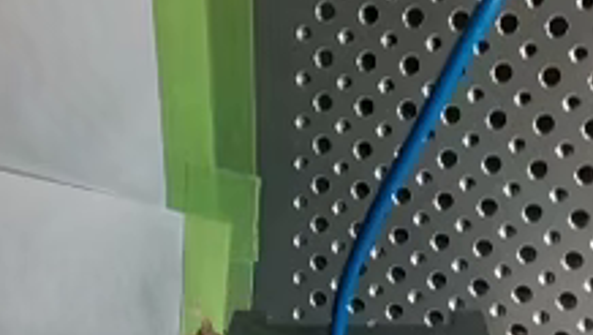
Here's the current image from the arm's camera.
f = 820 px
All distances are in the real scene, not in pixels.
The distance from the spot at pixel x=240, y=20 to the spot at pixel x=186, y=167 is 79 mm.
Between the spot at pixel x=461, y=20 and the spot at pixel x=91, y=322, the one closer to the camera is the spot at pixel x=461, y=20.
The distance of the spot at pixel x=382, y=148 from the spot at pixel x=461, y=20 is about 66 mm.
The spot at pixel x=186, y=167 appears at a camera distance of 416 mm.
